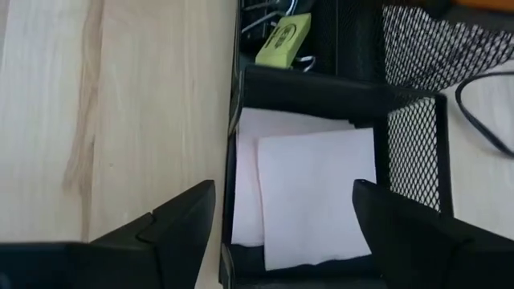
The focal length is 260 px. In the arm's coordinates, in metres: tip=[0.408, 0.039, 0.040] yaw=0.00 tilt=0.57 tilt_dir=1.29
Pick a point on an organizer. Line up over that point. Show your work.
Organizer: pixel (334, 96)
Where the gripper would land: (263, 190)
Error right in the picture ≈ 0.034 m
Error up in the picture ≈ 0.050 m
Picture right, in the arm's axes = (cos(yaw), sin(yaw)) = (cos(0.00), sin(0.00)) = (1.000, 0.000)
Picture up, in the arm's axes = (-sin(yaw), cos(yaw)) = (0.000, 1.000)
Move = error right × picture right + error up × picture up = 0.034 × (1.000, 0.000) + 0.050 × (0.000, 1.000) = (0.034, 0.050) m
New position = tip + move = (0.408, 0.039) + (0.034, 0.050) = (0.442, 0.089) m
Length of the move = √(0.034² + 0.050²) = 0.060 m
Lined up to begin with (within 0.02 m)? 0.060 ≥ 0.02, so no
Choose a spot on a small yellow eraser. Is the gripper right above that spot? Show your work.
Small yellow eraser: pixel (279, 50)
Where the gripper would land: (263, 190)
Error right in the picture ≈ 0.006 m
Error up in the picture ≈ 0.079 m
Picture right, in the arm's axes = (cos(yaw), sin(yaw)) = (cos(0.00), sin(0.00)) = (1.000, 0.000)
Picture up, in the arm's axes = (-sin(yaw), cos(yaw)) = (0.000, 1.000)
Move = error right × picture right + error up × picture up = 0.006 × (1.000, 0.000) + 0.079 × (0.000, 1.000) = (0.006, 0.079) m
New position = tip + move = (0.408, 0.039) + (0.006, 0.079) = (0.414, 0.118) m
Length of the move = √(0.006² + 0.079²) = 0.079 m
Lined up (within 0.02 m)? 0.079 ≥ 0.02, so no
